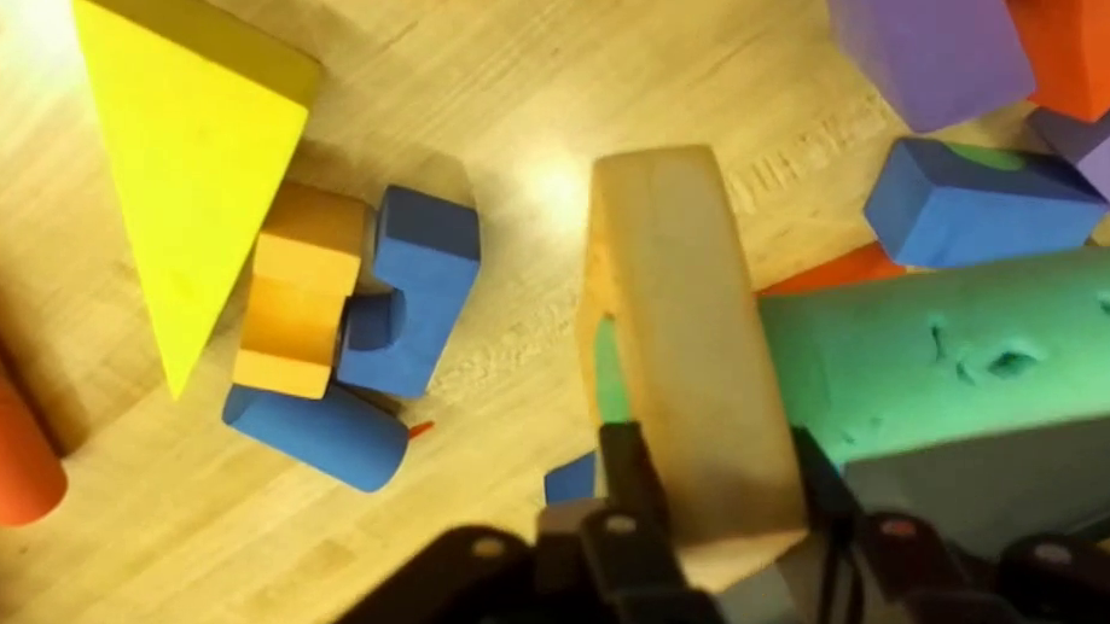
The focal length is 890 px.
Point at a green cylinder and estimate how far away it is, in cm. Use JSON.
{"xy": [1056, 331], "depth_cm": 17.5}
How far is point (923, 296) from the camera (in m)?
0.182
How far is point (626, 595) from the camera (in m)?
0.103
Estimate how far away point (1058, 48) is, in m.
0.284
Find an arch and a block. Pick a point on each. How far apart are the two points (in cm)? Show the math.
Arch: at (423, 289), depth ~ 33.3 cm
Block: at (690, 281), depth ~ 16.9 cm
Offset in the image plane ~ 7.7 cm
Depth offset = 33.3 - 16.9 = 16.4 cm
Straight-line distance = sqrt(offset in the image plane**2 + depth offset**2) = sqrt(7.7**2 + 16.4**2) = 18.1 cm
